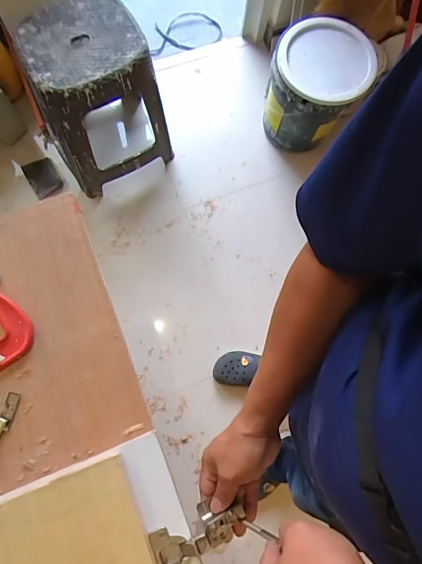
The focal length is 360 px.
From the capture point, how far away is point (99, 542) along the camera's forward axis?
14.59 inches

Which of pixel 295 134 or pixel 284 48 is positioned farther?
pixel 295 134

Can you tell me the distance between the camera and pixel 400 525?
251 millimetres

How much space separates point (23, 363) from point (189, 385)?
2.647ft

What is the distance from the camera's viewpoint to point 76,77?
946 mm

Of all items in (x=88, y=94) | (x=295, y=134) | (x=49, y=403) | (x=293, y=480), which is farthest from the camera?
(x=295, y=134)

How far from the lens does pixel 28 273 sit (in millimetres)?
473

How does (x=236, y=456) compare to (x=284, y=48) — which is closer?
(x=236, y=456)

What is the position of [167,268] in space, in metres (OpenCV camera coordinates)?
(-0.156, -0.049, 1.276)

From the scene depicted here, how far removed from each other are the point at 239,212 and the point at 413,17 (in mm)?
882

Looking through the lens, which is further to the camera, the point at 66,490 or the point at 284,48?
the point at 284,48

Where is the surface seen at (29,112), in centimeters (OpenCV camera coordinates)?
(-72.6, -67.7, 141.8)

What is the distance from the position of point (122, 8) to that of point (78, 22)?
13.1 cm

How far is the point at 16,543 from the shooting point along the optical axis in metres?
0.366

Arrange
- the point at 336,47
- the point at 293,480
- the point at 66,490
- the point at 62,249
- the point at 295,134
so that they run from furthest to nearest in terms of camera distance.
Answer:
the point at 295,134 → the point at 336,47 → the point at 293,480 → the point at 62,249 → the point at 66,490

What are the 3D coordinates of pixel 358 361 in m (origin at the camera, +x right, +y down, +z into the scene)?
(0.125, 0.067, 0.310)

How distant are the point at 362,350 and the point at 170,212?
1107 millimetres

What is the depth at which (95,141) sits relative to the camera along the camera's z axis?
5.198 ft

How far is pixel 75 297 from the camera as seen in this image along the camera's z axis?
18.46 inches

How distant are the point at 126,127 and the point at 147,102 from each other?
0.467m

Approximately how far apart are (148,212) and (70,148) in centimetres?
34.6

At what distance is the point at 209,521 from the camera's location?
0.421 meters

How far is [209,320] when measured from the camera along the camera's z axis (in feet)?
4.121
